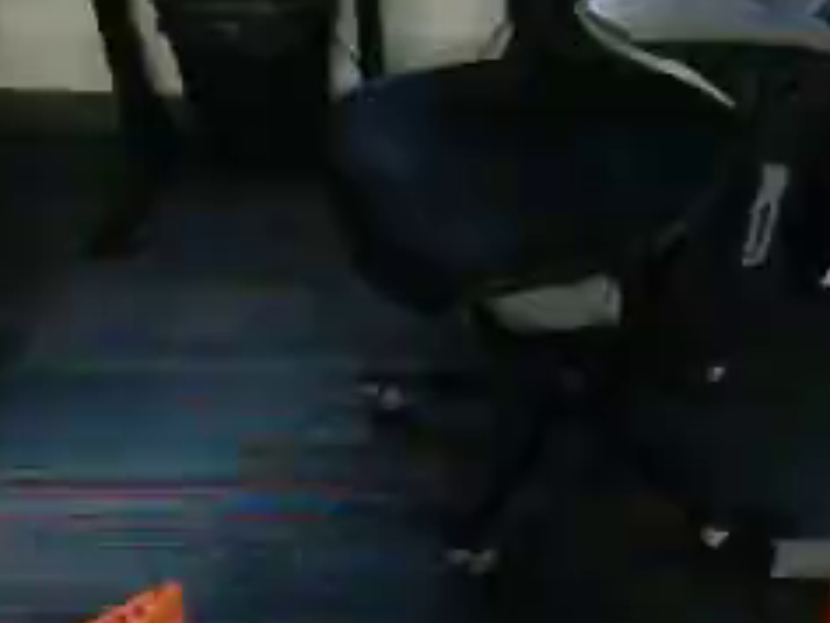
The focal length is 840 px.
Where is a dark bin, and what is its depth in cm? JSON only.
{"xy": [253, 64], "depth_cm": 181.5}
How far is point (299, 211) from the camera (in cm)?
188.0
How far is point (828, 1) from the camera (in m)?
0.81
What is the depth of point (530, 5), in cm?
115.7
